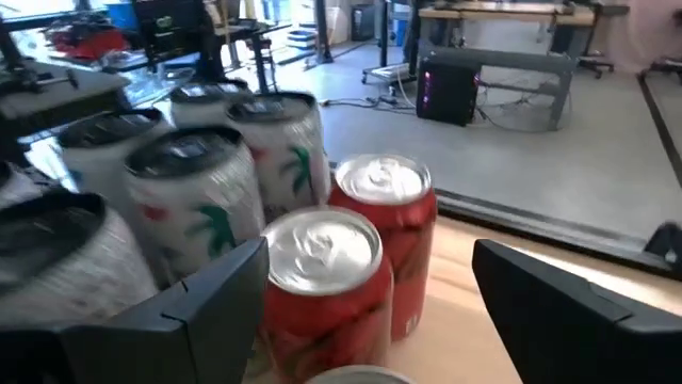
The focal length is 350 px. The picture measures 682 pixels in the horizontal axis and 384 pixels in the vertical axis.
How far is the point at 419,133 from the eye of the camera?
9.386 feet

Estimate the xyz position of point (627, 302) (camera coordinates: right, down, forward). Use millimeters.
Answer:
(54, 21, 66)

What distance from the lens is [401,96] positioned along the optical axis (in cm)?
354.3

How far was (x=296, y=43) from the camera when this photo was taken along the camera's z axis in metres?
4.523

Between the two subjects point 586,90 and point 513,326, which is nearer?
point 513,326

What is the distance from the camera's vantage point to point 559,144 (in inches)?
103.43

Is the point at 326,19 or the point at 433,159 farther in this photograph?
the point at 326,19

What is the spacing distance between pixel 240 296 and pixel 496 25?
12.016 ft

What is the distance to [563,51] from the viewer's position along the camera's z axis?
9.017ft

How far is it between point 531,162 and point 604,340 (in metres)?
2.686

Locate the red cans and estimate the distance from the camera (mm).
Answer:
(325, 283), 135 mm

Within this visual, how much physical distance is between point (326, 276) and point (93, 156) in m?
0.131

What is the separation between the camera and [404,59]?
4021 mm

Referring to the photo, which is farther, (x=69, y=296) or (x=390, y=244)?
(x=390, y=244)

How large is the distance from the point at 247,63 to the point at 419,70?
1605 millimetres

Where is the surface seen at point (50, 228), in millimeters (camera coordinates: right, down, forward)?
(-105, 13, 120)

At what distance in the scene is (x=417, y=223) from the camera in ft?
0.611

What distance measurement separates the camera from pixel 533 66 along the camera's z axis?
8.862ft
